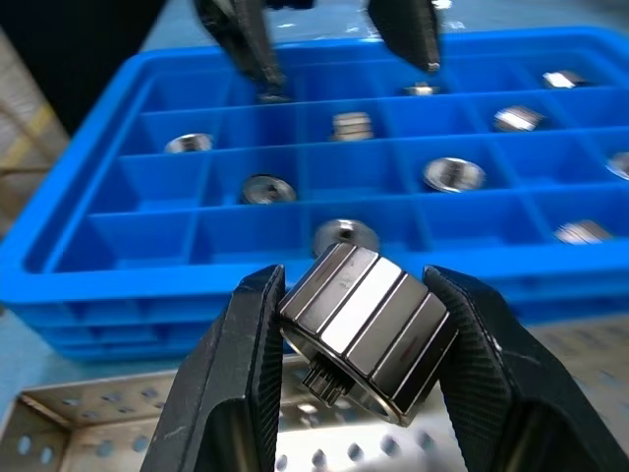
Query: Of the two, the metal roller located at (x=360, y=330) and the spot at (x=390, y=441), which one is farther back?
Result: spot at (x=390, y=441)
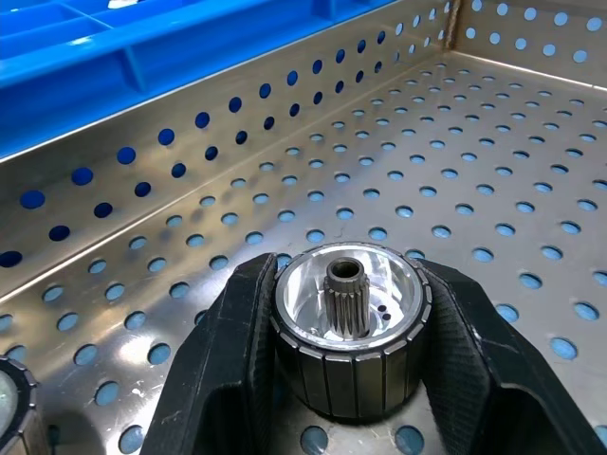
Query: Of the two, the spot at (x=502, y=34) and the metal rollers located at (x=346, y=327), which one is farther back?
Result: spot at (x=502, y=34)
